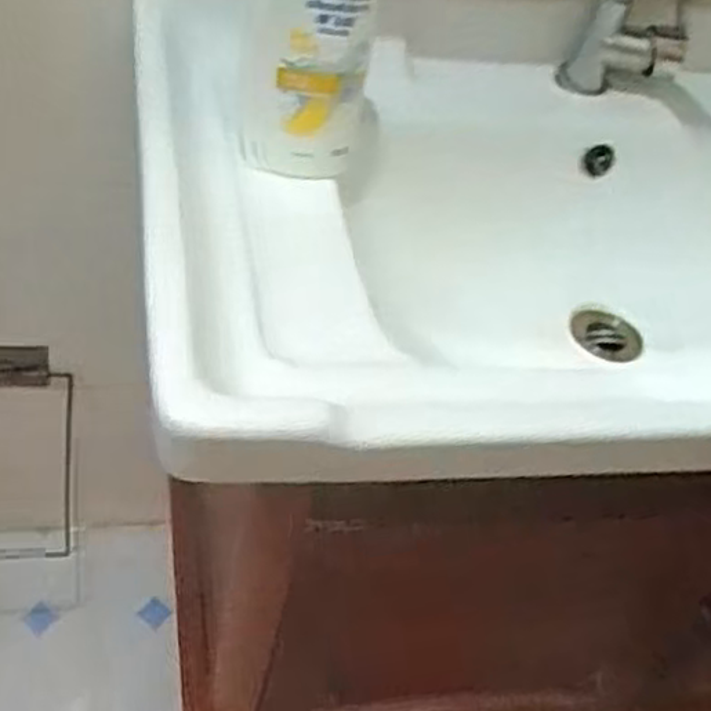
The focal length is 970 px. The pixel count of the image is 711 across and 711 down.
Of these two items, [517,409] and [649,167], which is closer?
[517,409]

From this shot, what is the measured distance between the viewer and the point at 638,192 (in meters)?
0.87

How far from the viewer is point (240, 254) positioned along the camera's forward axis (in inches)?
29.67

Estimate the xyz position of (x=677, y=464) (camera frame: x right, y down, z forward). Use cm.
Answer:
(18.1, 6.1, 57.7)

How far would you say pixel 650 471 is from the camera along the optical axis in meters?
0.58

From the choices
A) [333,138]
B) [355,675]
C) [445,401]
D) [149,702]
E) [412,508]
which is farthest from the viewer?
[149,702]

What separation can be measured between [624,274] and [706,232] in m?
0.08

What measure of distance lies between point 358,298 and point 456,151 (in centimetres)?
18.2

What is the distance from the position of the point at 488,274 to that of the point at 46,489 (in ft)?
2.28

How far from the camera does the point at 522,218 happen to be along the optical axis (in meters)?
0.86

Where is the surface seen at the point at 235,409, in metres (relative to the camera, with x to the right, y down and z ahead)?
(-0.062, 0.027, 0.494)

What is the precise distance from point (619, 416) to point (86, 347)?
68.8 cm

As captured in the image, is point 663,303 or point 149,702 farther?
point 149,702

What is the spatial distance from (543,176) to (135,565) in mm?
779

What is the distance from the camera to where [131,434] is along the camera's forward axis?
1191 mm

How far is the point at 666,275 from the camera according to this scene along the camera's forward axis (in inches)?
34.45

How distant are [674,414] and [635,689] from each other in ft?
1.33

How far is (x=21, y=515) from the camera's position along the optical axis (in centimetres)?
127.4

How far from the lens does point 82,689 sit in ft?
3.86

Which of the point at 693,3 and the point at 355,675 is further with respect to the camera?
the point at 693,3

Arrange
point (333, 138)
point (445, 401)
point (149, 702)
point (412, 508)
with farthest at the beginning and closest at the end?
point (149, 702) → point (333, 138) → point (412, 508) → point (445, 401)

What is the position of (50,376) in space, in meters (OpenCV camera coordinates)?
(-0.355, 0.024, 1.100)

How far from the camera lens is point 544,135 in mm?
857
